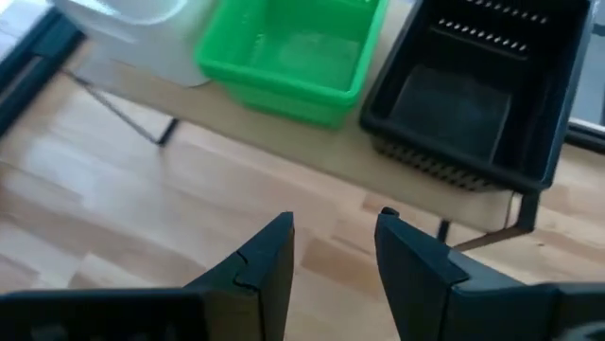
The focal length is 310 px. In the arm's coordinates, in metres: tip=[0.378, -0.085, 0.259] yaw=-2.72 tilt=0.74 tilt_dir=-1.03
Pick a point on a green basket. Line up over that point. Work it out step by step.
Green basket: pixel (287, 52)
Where the gripper would land: (341, 271)
Offset right in the picture ≈ -0.044 m
Offset up in the picture ≈ 0.186 m
Picture right, in the arm's axes = (cos(yaw), sin(yaw)) = (cos(-2.72), sin(-2.72)) = (-0.912, -0.409)
Picture up, in the arm's axes = (-sin(yaw), cos(yaw)) = (0.409, -0.912)
Move = offset right · picture right + offset up · picture up = -0.044 · (-0.912, -0.409) + 0.186 · (0.409, -0.912) = (0.116, -0.152) m
Target = tip + move = (0.378, -0.085) + (0.116, -0.152) = (0.494, -0.237) m
Length of the move = √(0.116² + (-0.152)²) = 0.191 m
Lined up before moving (within 0.02 m)? 0.191 ≥ 0.02, so no
